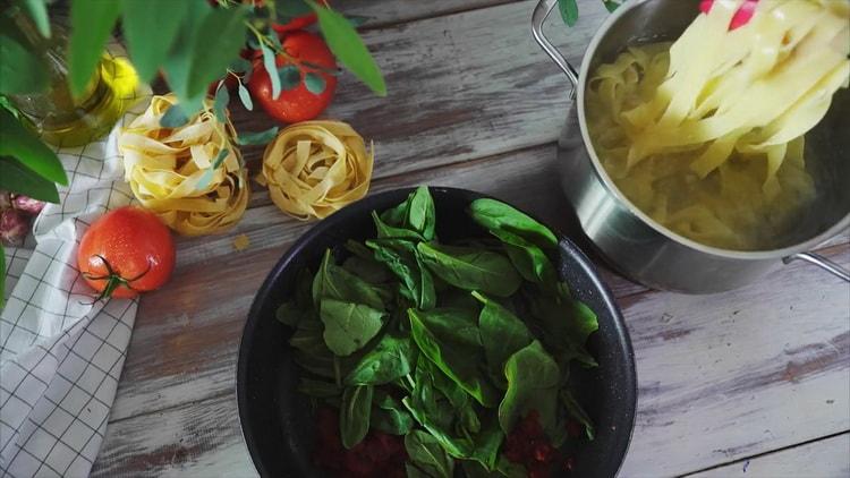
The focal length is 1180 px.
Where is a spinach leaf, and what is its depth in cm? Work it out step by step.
Pixel: (470, 269)
Opposite edges: (416, 249), (519, 283)
Size in pixels = √((519 − 416)² + (283 − 249)²) = 108 px
True size ≈ 7.2 cm
Depth = focal length × true size ÷ size in pixels = 1180 × 7.2 ÷ 108 = 78.7 cm
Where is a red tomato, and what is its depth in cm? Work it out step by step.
Pixel: (126, 253)
Opposite edges: (79, 269), (171, 239)
Size in pixels = √((171 − 79)² + (269 − 239)²) = 97 px
True size ≈ 6.4 cm
Depth = focal length × true size ÷ size in pixels = 1180 × 6.4 ÷ 97 = 77.9 cm
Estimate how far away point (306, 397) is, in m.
0.798
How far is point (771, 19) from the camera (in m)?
0.683
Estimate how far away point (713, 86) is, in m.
0.732
